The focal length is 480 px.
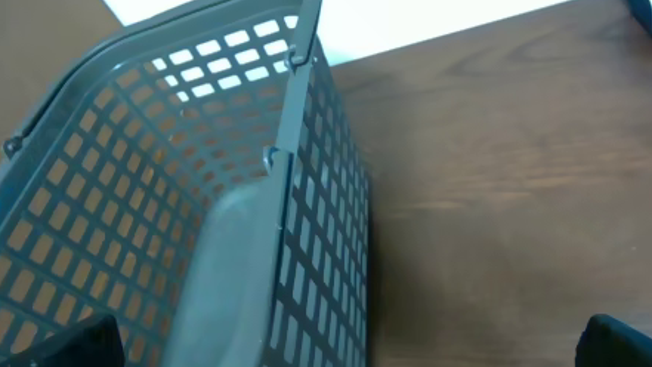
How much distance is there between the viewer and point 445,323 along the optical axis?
463mm

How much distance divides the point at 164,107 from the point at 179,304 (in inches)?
9.31

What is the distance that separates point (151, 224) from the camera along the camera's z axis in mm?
574

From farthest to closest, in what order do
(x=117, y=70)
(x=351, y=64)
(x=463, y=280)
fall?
(x=351, y=64), (x=117, y=70), (x=463, y=280)

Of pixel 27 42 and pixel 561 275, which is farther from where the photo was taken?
pixel 27 42

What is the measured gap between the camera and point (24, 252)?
0.409 m

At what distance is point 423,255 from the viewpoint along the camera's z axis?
20.51 inches

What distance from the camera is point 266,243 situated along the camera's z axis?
24.0 cm

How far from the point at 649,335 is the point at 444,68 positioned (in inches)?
17.55

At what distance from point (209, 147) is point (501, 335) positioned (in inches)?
16.39

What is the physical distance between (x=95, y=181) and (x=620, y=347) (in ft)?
1.676

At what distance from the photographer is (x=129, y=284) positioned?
1.701ft

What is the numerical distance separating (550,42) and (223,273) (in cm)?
53.9

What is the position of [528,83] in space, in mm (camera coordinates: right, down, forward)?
(267, -132, 619)

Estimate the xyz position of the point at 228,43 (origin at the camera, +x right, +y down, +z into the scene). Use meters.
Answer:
(-0.103, -0.148, 0.509)

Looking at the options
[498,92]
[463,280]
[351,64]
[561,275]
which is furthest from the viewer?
[351,64]

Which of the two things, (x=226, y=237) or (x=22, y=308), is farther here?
(x=226, y=237)

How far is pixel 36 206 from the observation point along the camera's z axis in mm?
436

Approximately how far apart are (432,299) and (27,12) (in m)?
0.632

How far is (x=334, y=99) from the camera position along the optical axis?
0.455 m

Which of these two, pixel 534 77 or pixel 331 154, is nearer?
pixel 331 154

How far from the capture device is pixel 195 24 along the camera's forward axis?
0.493 meters

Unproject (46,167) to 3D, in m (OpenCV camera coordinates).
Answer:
(-0.256, -0.014, 0.448)
